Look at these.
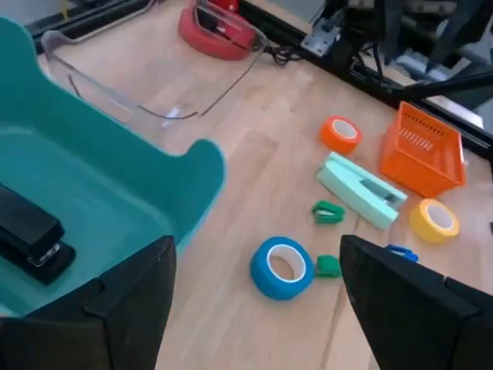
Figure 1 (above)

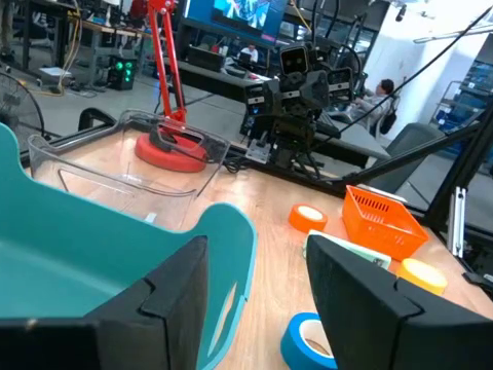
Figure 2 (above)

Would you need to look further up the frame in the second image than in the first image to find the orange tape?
No
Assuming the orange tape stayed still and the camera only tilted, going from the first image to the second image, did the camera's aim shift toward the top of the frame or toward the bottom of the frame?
Toward the top of the frame
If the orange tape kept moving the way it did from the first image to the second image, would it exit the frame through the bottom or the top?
The bottom
